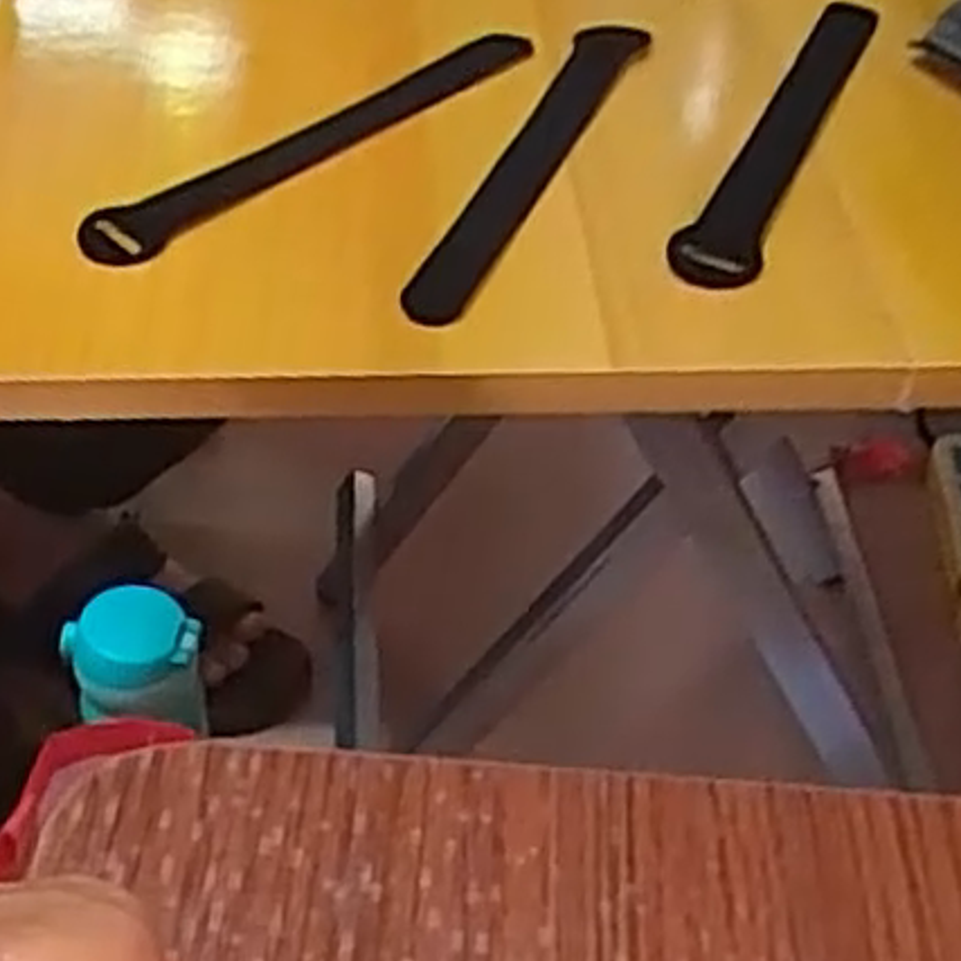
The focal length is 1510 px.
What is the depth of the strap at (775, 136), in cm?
51.1
